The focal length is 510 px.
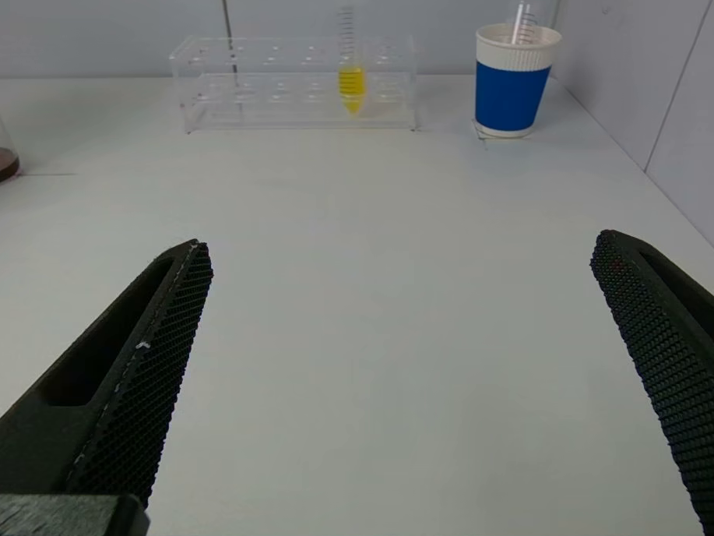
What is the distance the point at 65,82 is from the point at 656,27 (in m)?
0.660

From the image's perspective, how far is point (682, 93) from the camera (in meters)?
0.393

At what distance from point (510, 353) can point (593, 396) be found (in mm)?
47

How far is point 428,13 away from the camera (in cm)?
61.9

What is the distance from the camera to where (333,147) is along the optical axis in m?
0.489

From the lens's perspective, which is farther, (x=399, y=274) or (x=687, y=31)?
(x=687, y=31)

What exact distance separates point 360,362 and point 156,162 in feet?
1.003

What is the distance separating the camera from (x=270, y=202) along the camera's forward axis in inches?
16.14

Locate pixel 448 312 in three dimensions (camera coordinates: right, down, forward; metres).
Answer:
(0.055, 0.027, 0.308)

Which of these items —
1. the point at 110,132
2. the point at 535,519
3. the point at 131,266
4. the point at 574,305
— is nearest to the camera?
the point at 535,519

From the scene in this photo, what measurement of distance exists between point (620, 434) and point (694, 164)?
0.247m

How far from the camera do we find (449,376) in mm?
270

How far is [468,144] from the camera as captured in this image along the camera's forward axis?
491mm

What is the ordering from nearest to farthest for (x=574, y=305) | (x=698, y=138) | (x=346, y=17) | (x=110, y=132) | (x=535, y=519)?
(x=535, y=519)
(x=574, y=305)
(x=698, y=138)
(x=110, y=132)
(x=346, y=17)

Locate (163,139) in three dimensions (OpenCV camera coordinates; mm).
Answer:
(-192, -127, 505)

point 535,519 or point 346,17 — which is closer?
point 535,519

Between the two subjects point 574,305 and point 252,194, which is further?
point 252,194

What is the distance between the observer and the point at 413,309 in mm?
311

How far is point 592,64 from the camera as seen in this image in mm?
539

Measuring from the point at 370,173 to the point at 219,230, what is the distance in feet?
0.471

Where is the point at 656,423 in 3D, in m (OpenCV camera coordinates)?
(0.147, 0.076, 0.244)

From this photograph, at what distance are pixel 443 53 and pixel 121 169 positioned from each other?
41.7cm

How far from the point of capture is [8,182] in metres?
0.442
